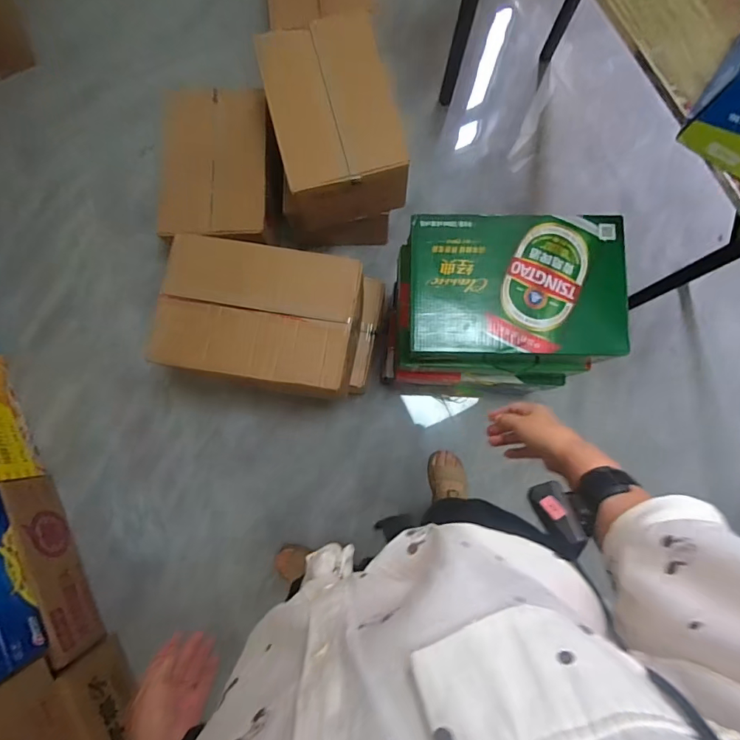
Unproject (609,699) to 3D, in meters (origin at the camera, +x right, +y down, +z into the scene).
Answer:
(0.091, 0.125, 0.169)

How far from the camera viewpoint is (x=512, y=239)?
2.774 feet

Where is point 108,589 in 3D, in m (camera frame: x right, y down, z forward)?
(-0.710, 0.596, 1.222)

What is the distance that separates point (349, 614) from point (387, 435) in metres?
1.049

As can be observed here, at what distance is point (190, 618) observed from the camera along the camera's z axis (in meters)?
1.217

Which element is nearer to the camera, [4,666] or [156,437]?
[4,666]

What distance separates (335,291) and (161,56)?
4.073ft

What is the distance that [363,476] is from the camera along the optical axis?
51.64 inches

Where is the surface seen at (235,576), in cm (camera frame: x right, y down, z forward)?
(-37.3, 57.5, 124.7)

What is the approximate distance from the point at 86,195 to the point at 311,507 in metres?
1.227

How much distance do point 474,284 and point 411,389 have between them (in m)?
0.540

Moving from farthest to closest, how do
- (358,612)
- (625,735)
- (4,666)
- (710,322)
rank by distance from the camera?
(710,322) → (4,666) → (358,612) → (625,735)

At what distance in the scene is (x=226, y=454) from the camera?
1.328m

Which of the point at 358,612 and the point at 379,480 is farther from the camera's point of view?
the point at 379,480

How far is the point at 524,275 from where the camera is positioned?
84.4 cm

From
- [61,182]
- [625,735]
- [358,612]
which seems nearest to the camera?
[625,735]

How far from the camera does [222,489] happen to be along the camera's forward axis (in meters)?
1.319

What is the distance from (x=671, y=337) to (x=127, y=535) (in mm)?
1696

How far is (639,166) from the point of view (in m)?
1.394

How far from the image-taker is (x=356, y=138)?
101.2 centimetres

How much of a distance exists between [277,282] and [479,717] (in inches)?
35.28

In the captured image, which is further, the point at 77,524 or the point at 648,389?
the point at 648,389

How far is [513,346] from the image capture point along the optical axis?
0.829m
